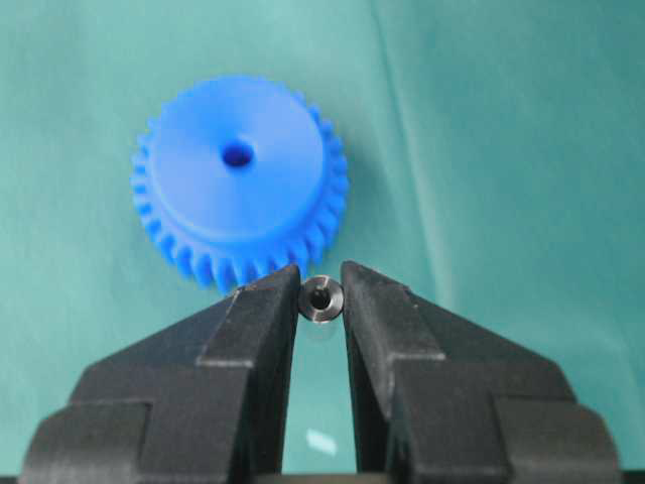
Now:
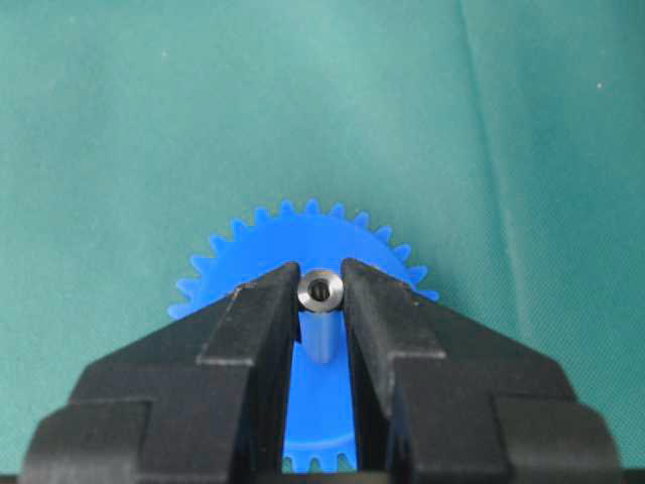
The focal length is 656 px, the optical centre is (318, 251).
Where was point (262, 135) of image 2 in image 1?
[201, 20]
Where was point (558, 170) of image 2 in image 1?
[433, 35]
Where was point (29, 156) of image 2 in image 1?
[16, 45]
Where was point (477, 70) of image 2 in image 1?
out of view
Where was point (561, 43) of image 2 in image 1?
out of view
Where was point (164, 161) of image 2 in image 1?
[124, 43]
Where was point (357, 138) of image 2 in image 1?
[275, 19]
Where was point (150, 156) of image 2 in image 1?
[113, 40]
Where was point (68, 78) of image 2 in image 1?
out of view
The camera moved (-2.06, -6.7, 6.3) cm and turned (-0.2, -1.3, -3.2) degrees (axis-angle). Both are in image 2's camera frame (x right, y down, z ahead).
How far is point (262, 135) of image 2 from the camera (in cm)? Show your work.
In image 1: (201, 20)
Lens distortion: small
Without the rotation = (201, 20) rotated by (0.2, 1.3, 3.2) degrees = (229, 13)
Parallax in y = 13 - 135 = -122 px
Pixels from centre = 13 - 251 = -238 px
Depth = (focal length * move down - pixels from centre * move ahead) / parallax = (656 * (-6.7) - (-238) * 6.3) / (-122) = (-4395.2 - (-1499.4)) / (-122) = -2895.8 / (-122) = 23.7 cm
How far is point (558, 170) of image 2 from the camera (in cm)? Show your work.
In image 1: (433, 35)
Lens distortion: small
Without the rotation = (433, 35) rotated by (0.2, 1.3, 3.2) degrees = (461, 39)
Parallax in y = 39 - 170 = -131 px
Pixels from centre = 39 - 251 = -212 px
Depth = (focal length * move down - pixels from centre * move ahead) / parallax = (656 * (-6.7) - (-212) * 6.3) / (-131) = (-4395.2 - (-1335.6)) / (-131) = -3059.6 / (-131) = 23.4 cm
